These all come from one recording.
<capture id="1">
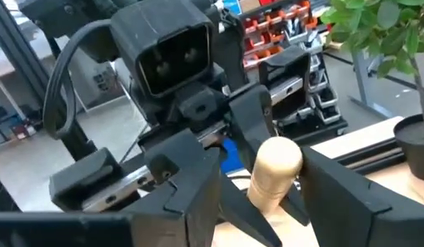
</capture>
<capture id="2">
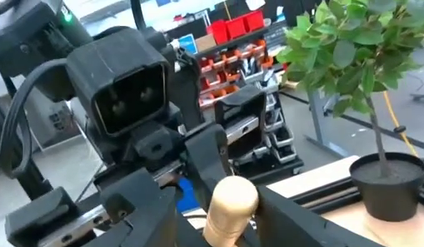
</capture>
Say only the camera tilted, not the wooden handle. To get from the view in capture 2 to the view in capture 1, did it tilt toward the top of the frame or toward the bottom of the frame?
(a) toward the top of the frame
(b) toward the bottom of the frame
(b)
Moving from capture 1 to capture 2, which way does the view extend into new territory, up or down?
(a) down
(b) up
(b)
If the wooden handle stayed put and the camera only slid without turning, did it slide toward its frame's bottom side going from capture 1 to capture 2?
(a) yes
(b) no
(b)
